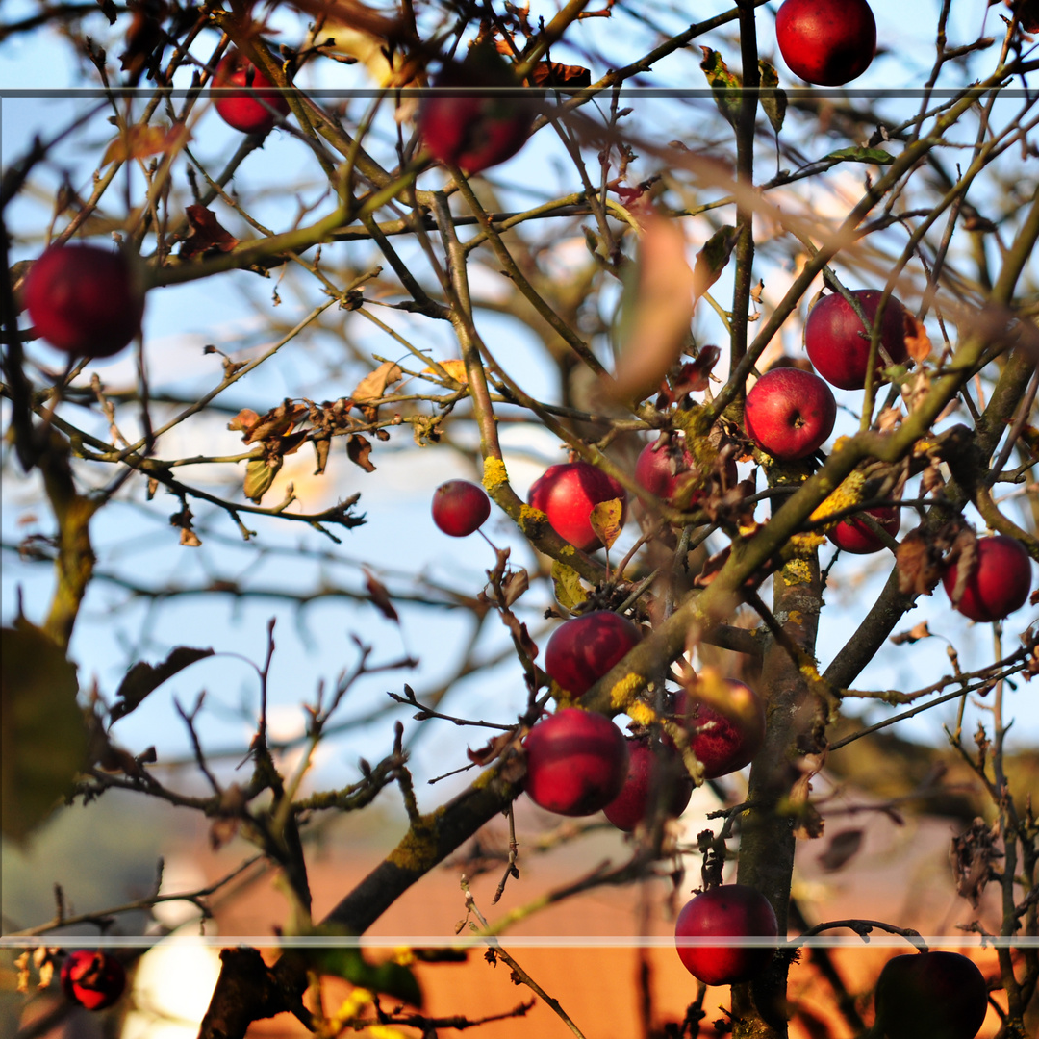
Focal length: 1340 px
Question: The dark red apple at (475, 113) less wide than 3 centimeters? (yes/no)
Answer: no

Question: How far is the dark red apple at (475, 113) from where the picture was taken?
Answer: The depth is 65.6 centimeters.

